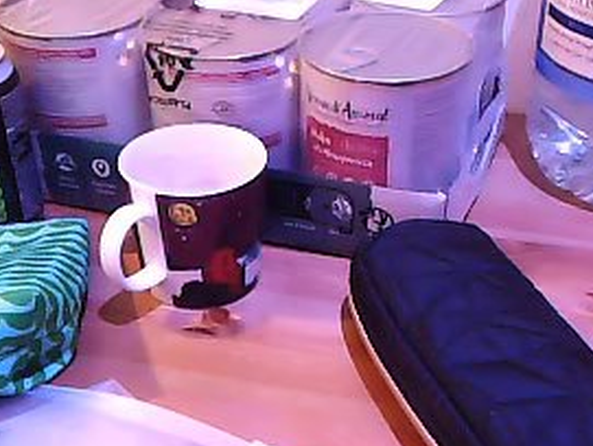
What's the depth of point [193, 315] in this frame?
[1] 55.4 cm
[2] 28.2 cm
[1]
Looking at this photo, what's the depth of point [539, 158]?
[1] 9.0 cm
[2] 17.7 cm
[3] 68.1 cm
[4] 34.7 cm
[3]
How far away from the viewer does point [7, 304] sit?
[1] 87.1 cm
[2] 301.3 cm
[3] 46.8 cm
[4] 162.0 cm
[3]
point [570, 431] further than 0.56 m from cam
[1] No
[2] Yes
[1]
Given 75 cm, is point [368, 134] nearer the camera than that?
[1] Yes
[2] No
[1]
